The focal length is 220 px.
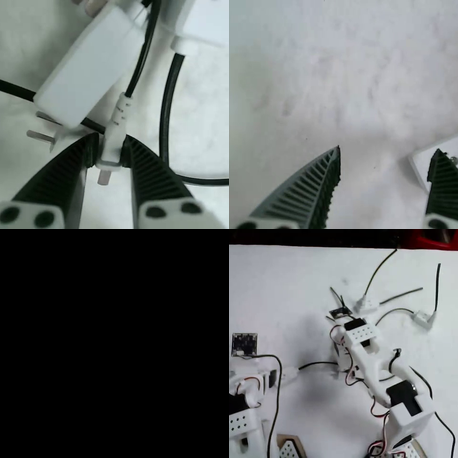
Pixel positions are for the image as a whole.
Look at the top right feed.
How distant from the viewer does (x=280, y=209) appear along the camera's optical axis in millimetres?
83

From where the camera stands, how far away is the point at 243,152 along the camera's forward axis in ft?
0.533

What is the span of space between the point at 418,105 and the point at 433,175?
0.058 meters

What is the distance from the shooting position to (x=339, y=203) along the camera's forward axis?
0.147 meters

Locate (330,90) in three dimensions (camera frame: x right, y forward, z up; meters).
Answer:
(-0.009, 0.156, 0.017)

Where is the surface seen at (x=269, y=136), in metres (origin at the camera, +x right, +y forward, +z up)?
(-0.054, 0.160, -0.016)

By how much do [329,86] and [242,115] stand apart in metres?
0.070

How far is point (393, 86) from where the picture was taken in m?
0.149

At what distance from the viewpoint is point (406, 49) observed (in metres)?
0.150

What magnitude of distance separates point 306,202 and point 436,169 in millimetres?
61

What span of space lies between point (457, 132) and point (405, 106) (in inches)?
1.42

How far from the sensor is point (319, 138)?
0.505 feet

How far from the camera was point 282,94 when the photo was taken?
0.162m

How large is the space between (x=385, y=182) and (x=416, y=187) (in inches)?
0.78

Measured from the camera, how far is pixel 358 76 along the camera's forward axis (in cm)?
15.4

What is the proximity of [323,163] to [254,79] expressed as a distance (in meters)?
0.096

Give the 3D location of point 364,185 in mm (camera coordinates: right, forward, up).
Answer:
(14, 146, -47)

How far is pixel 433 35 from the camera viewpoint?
0.148 m
